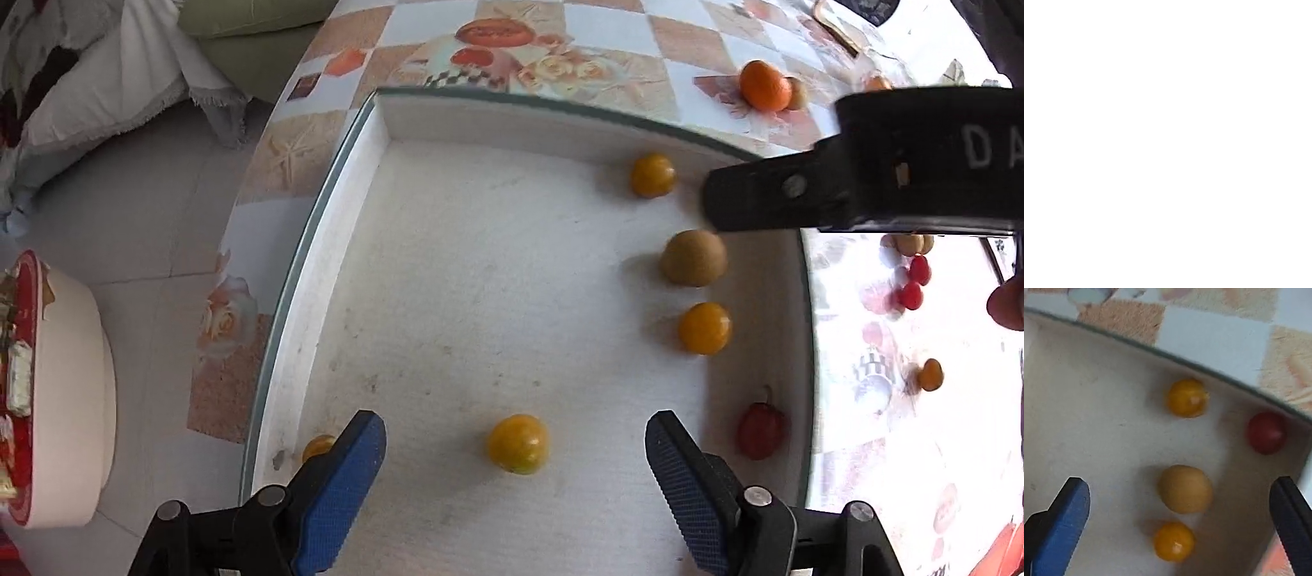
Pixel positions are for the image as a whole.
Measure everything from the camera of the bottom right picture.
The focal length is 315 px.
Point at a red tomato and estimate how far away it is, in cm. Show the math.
Pixel: (1267, 432)
Edge pixels: (1246, 428), (1287, 437)
Size in pixels = sqrt((1287 - 1246)**2 + (437 - 428)**2) = 42 px
True size ~ 2.0 cm
Depth = focal length * true size / size in pixels = 315 * 2.0 / 42 = 15.0 cm
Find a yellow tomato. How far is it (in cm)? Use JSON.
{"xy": [1174, 541], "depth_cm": 14.5}
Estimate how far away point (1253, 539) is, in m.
0.150
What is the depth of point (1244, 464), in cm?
15.8
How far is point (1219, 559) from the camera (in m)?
0.153
